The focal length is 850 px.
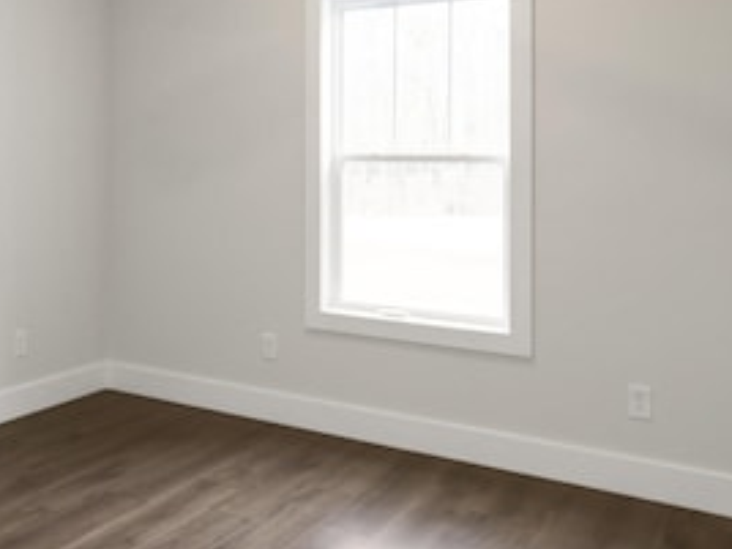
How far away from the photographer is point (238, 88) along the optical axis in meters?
4.37

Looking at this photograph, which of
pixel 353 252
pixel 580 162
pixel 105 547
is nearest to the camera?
pixel 105 547

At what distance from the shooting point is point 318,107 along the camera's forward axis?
4.18 metres

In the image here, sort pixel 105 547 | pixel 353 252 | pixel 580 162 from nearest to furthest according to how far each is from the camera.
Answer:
1. pixel 105 547
2. pixel 580 162
3. pixel 353 252

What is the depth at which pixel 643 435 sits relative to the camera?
12.1 ft

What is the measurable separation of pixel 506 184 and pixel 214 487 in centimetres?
180

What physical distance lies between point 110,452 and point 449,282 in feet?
5.77

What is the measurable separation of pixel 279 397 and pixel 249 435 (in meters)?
0.28

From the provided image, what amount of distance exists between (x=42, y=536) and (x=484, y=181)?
2.37m

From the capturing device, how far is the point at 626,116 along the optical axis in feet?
11.7

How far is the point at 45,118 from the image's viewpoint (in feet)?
14.3

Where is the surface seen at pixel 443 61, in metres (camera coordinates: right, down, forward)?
(0.36, -1.01, 4.02)

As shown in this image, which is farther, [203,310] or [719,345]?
[203,310]

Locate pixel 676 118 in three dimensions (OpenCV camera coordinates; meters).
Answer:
(1.19, -0.62, 3.50)

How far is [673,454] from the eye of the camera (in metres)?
3.66

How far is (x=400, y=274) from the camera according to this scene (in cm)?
427

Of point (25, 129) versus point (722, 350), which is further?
point (25, 129)

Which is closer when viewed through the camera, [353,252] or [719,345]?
[719,345]

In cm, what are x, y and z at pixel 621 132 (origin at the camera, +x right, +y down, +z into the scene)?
(101, -59, 360)

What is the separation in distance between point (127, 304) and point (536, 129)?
98.6 inches

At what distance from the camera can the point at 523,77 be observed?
3734 mm

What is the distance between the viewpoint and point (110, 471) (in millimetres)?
3702

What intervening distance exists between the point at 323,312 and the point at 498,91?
1.35 m
